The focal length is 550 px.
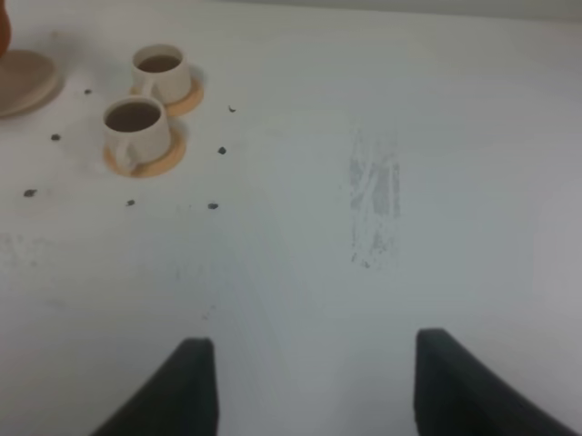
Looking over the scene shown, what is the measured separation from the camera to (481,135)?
21.04 inches

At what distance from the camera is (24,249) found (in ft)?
1.44

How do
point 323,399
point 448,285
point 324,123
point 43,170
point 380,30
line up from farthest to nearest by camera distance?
1. point 380,30
2. point 324,123
3. point 43,170
4. point 448,285
5. point 323,399

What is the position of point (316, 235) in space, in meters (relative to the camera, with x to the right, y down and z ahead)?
(0.019, 0.014, 0.449)

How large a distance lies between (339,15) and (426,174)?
0.950 ft

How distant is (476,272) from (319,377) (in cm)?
14.9

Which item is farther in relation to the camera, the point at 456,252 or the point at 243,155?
the point at 243,155

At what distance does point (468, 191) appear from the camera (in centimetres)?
48.3

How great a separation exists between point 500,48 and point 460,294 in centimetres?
35.7

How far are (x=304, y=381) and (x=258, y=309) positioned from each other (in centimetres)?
6.4

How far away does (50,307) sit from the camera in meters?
0.40

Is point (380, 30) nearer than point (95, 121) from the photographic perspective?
No

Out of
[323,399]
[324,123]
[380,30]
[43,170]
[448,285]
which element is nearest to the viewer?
[323,399]

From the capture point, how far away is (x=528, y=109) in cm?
56.3

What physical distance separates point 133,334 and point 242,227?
0.398 ft

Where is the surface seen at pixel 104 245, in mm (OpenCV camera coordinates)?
(-150, 21, 442)

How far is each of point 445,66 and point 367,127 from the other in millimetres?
141

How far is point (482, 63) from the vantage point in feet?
2.03

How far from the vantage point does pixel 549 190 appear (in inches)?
19.07

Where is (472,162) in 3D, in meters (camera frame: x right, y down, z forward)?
(0.164, -0.052, 0.508)

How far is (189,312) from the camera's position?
40.1 cm

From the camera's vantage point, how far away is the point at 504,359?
1.235 ft

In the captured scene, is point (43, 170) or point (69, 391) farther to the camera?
point (43, 170)
